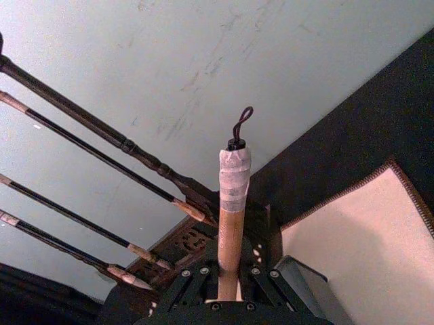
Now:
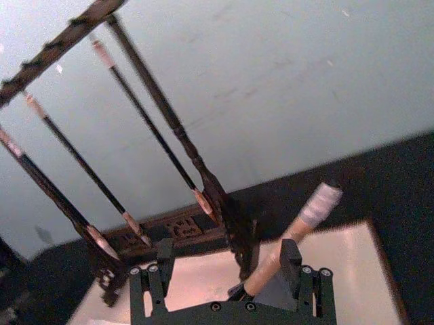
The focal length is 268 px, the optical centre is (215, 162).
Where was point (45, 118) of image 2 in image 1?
[11, 183]
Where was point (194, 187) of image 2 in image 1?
[173, 199]
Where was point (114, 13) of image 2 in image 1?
[0, 56]
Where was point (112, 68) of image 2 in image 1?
[29, 110]
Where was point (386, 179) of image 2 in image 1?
[405, 102]
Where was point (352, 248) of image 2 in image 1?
[381, 205]
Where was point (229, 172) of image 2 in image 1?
hidden
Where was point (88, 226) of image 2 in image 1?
[108, 267]
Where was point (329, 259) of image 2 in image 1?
[357, 227]
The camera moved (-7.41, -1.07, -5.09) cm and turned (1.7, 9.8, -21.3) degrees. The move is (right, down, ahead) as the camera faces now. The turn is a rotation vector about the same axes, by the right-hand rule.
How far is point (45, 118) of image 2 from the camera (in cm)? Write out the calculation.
In image 1: (11, 183)
Lens distortion: small
Corrected for the turn = (11, 183) rotated by (-1.7, -9.8, 21.3) degrees = (-66, 97)
Parallax in x = -66 - 45 = -111 px
Pixels from centre = -66 - 215 = -281 px
Depth = (focal length * move right - pixels from centre * move ahead) / parallax = (268 * (-7.41) - (-281) * (-5.09)) / (-111) = (-1985.88 - 1430.29) / (-111) = -3416.17 / (-111) = 30.8 cm
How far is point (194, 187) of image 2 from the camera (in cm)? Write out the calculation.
In image 1: (173, 199)
Lens distortion: small
Corrected for the turn = (173, 199) rotated by (-1.7, -9.8, 21.3) degrees = (112, 181)
Parallax in x = 112 - 194 = -82 px
Pixels from centre = 112 - 215 = -103 px
Depth = (focal length * move right - pixels from centre * move ahead) / parallax = (268 * (-7.41) - (-103) * (-5.09)) / (-82) = (-1985.88 - 524.27) / (-82) = -2510.15 / (-82) = 30.6 cm
